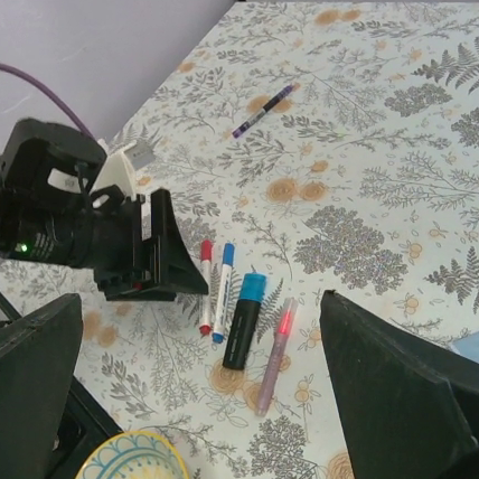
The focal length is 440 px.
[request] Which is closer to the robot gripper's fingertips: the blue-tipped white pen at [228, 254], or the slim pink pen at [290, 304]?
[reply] slim pink pen
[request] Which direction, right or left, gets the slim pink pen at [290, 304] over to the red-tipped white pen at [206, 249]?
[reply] left
